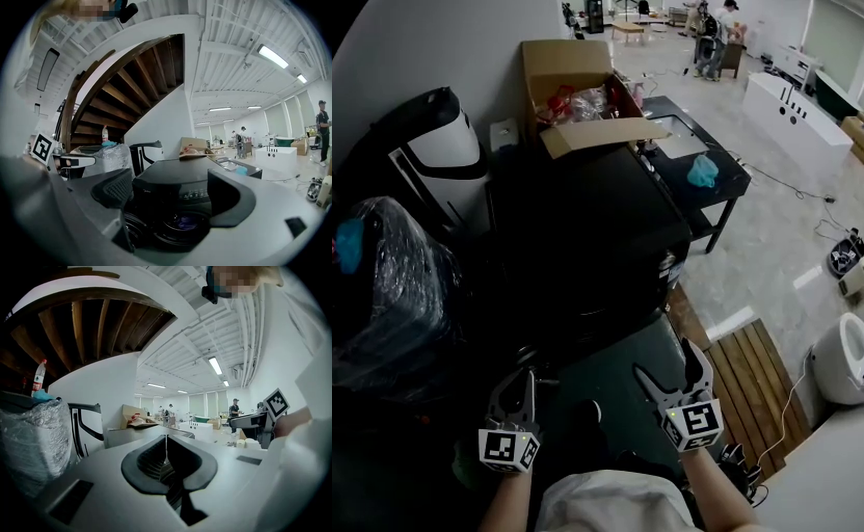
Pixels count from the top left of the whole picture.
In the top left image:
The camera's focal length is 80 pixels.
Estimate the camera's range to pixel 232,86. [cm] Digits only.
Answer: 196
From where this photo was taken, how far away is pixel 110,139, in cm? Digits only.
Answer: 168
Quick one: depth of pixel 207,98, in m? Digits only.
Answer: 2.73
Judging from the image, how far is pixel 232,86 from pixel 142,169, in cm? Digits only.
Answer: 342
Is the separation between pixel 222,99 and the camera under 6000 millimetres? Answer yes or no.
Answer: Yes
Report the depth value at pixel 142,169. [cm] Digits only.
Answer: 121
